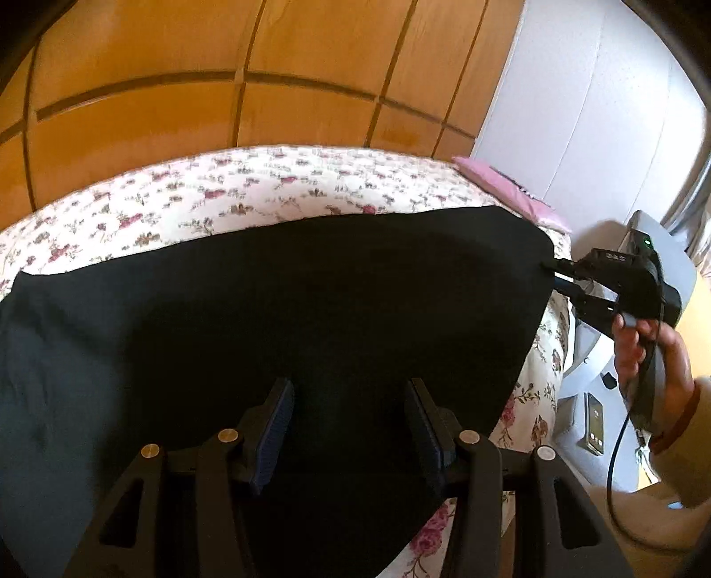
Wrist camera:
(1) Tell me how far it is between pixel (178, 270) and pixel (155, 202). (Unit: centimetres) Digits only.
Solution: 16.4
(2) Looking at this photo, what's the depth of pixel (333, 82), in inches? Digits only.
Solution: 17.2
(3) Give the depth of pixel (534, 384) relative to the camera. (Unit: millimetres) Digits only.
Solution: 159
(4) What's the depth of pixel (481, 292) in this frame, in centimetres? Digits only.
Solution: 19.8
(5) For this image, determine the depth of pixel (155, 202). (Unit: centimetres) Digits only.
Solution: 22.4
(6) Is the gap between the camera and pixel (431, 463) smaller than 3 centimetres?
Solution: nope
